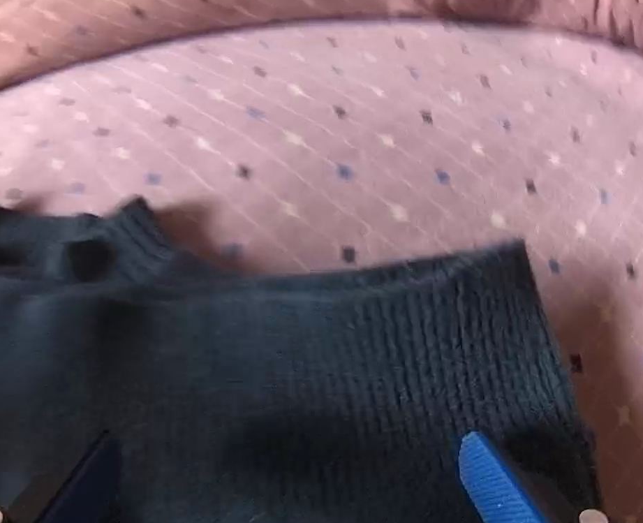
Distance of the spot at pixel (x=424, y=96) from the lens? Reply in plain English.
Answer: Close to 0.261m.
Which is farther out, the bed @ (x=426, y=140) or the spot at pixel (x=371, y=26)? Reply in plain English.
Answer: The spot at pixel (x=371, y=26) is further.
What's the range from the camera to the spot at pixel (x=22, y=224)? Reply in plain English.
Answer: About 0.207m from the camera.
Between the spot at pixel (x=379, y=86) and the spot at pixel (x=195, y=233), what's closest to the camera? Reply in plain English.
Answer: The spot at pixel (x=195, y=233) is closer to the camera.
